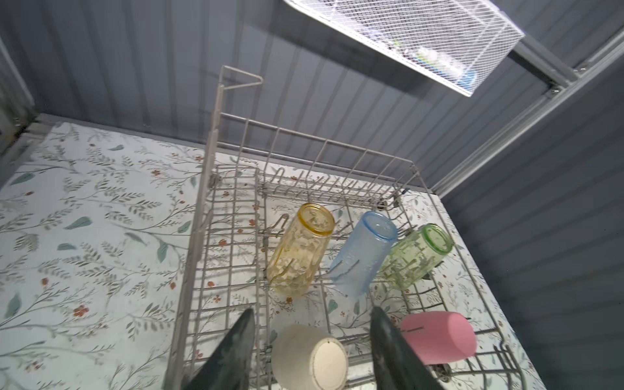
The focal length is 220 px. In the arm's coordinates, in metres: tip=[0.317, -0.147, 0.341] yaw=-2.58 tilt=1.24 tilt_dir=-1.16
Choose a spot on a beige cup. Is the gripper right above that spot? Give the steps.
Beige cup: at (309, 358)
Going straight down, the gripper lands at: (226, 382)
Error right in the image ~ 0.070 m
Error up in the image ~ 0.012 m
Image right, in the arm's axes = (cos(yaw), sin(yaw)) = (cos(-2.58), sin(-2.58)) = (-0.846, -0.533)
Image up, in the arm's axes = (-sin(yaw), cos(yaw)) = (0.533, -0.846)
Move = error right * image right + error up * image up = 0.070 * (-0.846, -0.533) + 0.012 * (0.533, -0.846) = (-0.053, -0.047) m
Target = tip + move = (0.317, -0.147) + (-0.053, -0.047) = (0.264, -0.194) m
Distance to move = sqrt((-0.053)**2 + (-0.047)**2) = 0.071 m
Lined up (within 0.02 m)? 0.071 >= 0.02, so no
